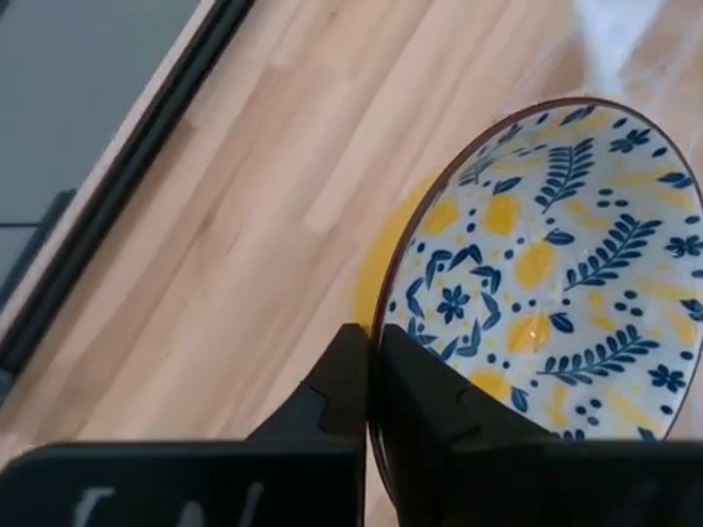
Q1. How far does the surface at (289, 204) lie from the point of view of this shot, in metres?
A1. 0.384

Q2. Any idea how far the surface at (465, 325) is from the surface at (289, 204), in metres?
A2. 0.246

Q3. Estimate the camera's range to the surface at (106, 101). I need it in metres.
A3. 1.278

